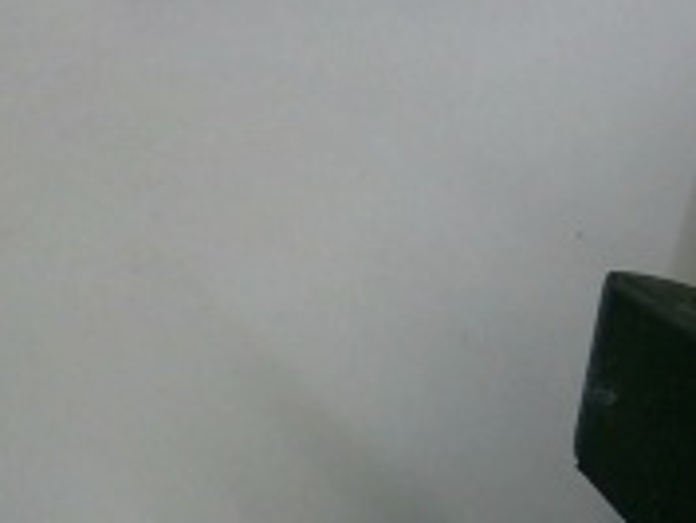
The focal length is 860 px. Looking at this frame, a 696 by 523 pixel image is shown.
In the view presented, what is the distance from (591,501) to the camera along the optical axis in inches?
5.87

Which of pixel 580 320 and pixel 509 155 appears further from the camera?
pixel 509 155

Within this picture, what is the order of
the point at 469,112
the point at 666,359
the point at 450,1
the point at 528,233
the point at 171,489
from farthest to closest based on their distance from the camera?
the point at 450,1 > the point at 469,112 > the point at 528,233 > the point at 171,489 > the point at 666,359

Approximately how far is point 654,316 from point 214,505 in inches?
3.61

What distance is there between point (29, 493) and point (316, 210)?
0.087 metres

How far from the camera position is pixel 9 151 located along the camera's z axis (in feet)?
0.714

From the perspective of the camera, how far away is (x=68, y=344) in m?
0.178

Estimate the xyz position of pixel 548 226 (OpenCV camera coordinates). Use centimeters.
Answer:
(4.0, -0.7, 18.7)

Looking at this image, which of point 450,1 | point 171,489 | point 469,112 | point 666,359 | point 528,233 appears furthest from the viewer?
point 450,1

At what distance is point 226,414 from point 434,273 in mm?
52

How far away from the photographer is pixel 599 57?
0.712ft

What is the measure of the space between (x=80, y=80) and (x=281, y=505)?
139 millimetres

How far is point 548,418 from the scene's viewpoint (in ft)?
0.523

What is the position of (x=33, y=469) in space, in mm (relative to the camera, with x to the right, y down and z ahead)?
(-62, 41, 159)

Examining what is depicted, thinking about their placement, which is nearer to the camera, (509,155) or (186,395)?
(186,395)

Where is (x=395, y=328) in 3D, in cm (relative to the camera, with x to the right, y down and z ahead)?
(0.9, 1.3, 17.4)

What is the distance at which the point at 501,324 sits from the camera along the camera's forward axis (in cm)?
17.3

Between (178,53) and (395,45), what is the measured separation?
0.190 ft

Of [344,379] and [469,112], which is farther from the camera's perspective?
[469,112]

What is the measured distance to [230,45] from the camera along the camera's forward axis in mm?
235

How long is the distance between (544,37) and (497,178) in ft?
0.156

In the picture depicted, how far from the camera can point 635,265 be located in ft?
0.588

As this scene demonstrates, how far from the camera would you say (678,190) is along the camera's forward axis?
0.190 metres
